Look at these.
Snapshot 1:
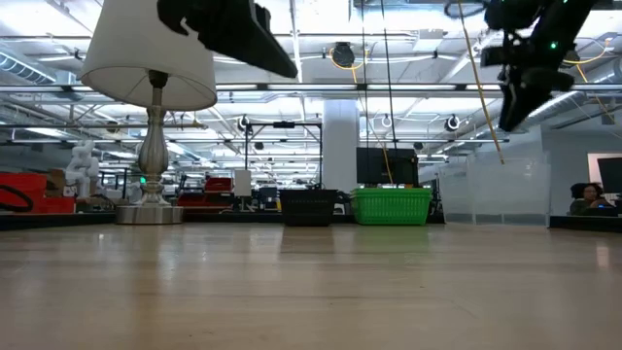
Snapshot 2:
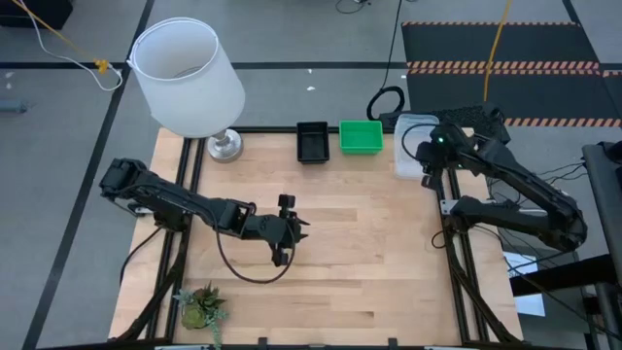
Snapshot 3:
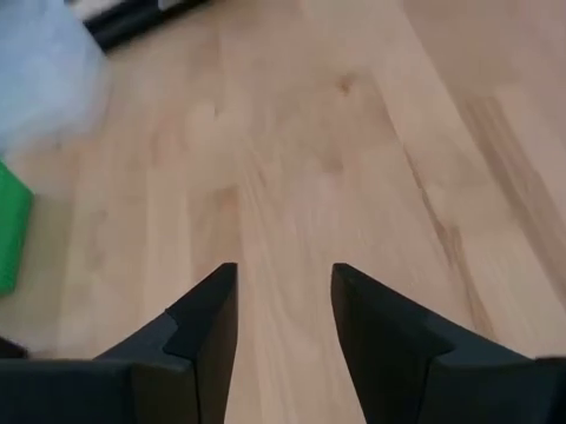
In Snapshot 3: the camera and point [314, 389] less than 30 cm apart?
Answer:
Yes.
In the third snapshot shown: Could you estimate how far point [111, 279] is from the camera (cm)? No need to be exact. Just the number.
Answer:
33
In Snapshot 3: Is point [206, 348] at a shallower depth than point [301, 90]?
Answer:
Yes.
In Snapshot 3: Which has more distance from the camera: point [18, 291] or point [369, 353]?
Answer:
point [18, 291]
